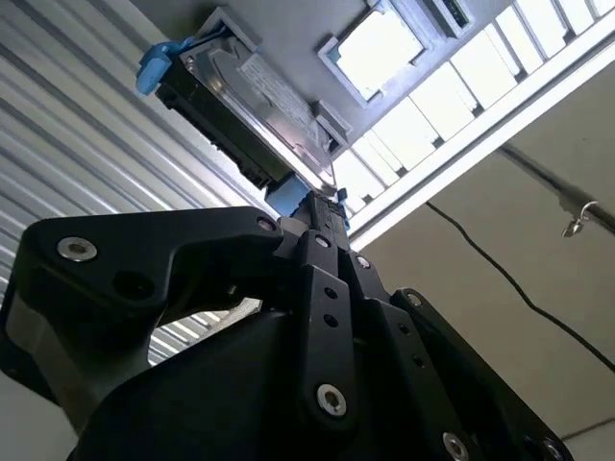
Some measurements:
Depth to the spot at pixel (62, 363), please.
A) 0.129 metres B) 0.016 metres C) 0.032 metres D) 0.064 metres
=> D
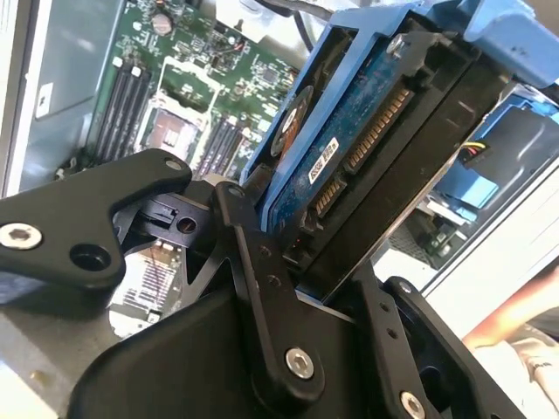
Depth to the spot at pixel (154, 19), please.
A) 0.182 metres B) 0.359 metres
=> B
